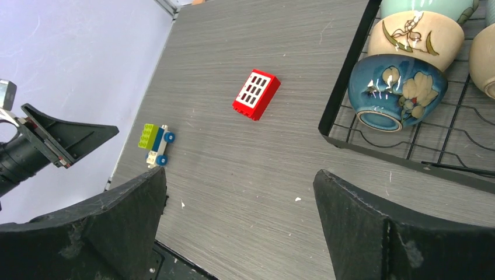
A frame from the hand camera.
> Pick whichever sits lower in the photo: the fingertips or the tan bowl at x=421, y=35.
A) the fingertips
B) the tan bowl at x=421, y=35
A)
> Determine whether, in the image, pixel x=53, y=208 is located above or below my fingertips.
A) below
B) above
A)
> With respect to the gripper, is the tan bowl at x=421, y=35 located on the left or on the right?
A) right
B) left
A)
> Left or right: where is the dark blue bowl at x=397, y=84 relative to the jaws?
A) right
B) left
A)
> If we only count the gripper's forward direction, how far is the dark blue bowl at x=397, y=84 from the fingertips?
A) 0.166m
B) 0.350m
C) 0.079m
A)
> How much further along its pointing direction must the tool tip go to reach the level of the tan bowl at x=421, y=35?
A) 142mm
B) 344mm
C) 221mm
C)
